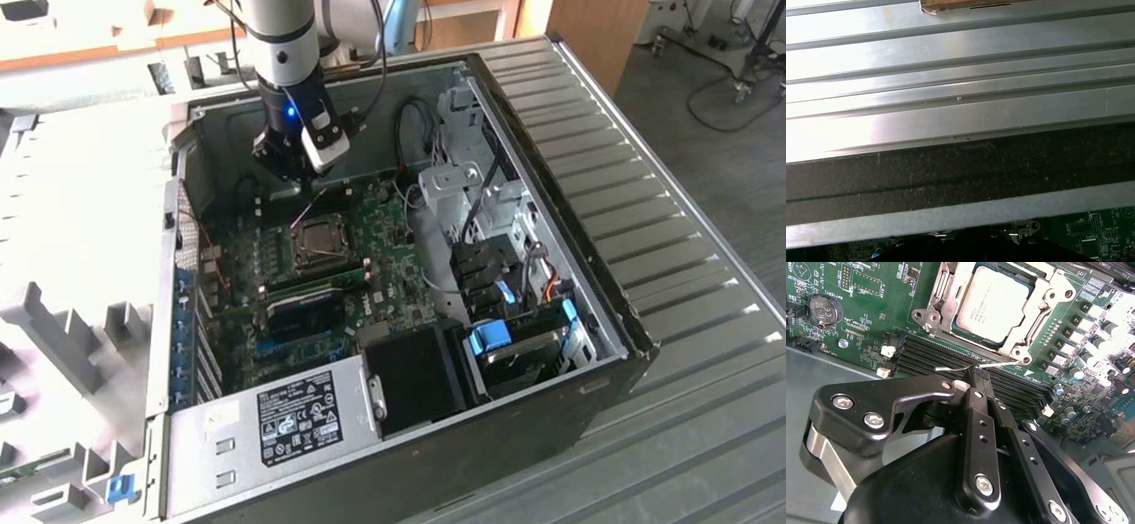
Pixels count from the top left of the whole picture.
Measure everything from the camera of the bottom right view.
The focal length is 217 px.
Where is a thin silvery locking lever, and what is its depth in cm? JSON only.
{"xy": [990, 365], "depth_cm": 18.2}
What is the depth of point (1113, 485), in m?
0.166
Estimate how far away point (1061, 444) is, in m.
0.207
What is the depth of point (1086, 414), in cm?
21.1
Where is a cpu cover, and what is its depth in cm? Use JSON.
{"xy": [1042, 312], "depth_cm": 15.6}
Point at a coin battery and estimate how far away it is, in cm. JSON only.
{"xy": [826, 308], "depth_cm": 15.8}
